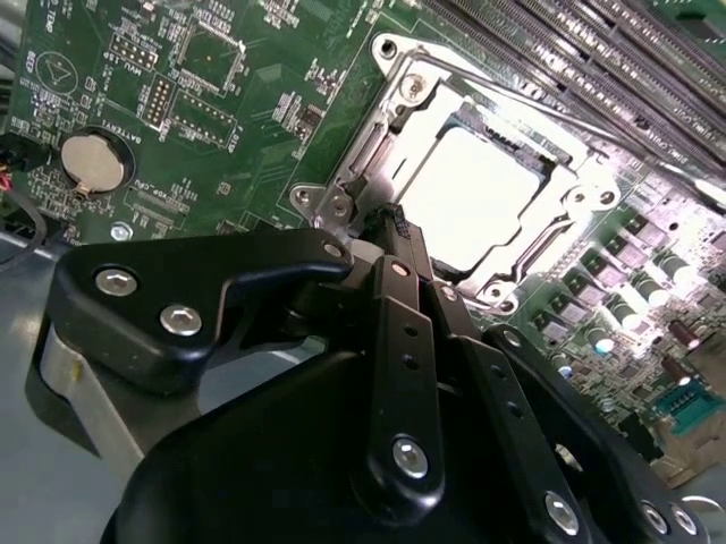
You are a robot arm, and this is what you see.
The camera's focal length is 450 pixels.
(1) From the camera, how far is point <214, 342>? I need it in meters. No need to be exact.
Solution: Point <214, 342> sits about 0.07 meters away.
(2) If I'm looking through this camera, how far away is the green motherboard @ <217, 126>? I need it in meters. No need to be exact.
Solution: I'd say 0.15 meters.
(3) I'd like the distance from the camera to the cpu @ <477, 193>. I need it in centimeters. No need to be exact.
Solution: The camera is 15 centimeters from the cpu @ <477, 193>.
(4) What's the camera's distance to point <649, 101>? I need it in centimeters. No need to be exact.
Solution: About 14 centimeters.
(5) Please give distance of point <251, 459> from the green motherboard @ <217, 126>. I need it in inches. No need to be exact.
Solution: That's roughly 5 inches.
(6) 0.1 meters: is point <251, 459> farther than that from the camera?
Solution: No
